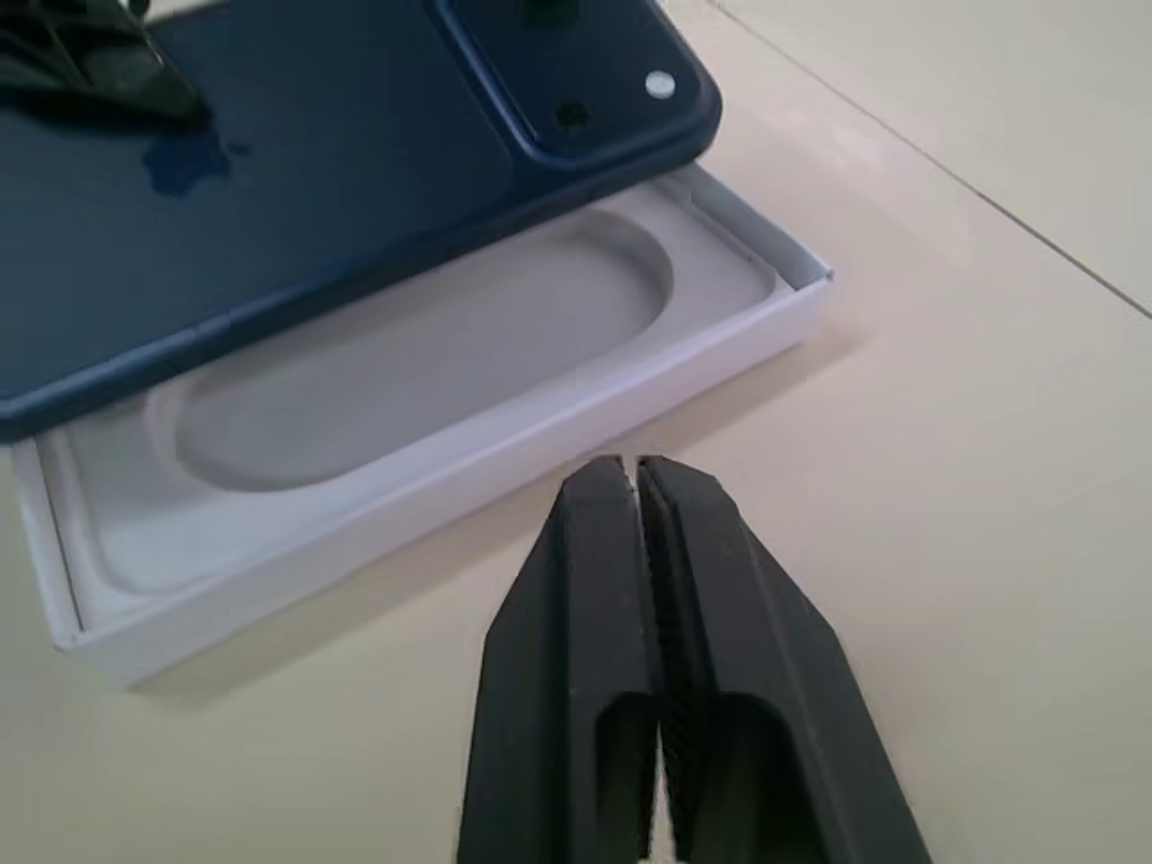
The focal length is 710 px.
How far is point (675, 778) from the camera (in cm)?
6.3
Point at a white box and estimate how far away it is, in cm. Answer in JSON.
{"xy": [542, 436], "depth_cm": 16.0}
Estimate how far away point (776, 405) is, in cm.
19.1
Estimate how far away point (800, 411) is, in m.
0.190
